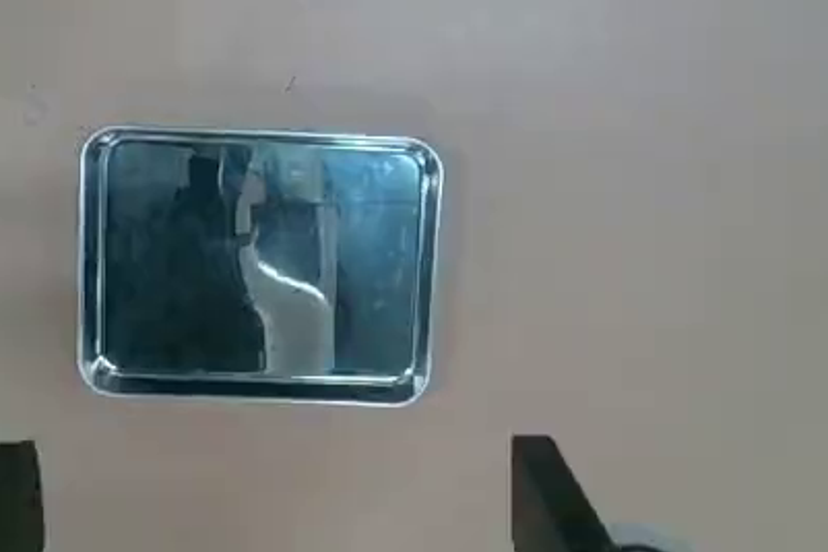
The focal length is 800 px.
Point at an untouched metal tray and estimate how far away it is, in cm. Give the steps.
Pixel: (257, 263)
Edges: (81, 258), (434, 272)
Span in pixels = sqrt((434 - 81)^2 + (272 - 258)^2) = 353 px
Actual span ≈ 26.6 cm
Depth = focal length * actual span / span in pixels = 800 * 26.6 / 353 = 60.3 cm
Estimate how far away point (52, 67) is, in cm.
59.2
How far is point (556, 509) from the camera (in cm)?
11.2
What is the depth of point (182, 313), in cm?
60.5
